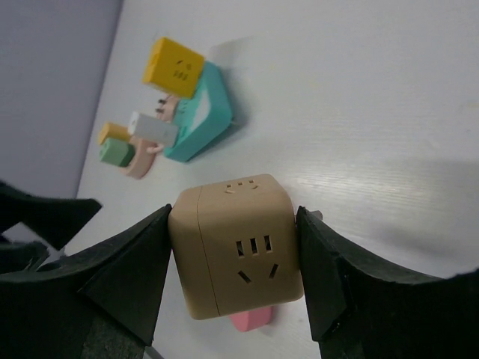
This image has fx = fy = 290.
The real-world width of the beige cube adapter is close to 5.4 centimetres.
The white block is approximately 2.9 centimetres in width.
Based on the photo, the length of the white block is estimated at 6.3 centimetres.
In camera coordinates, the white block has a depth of 37.7 centimetres.
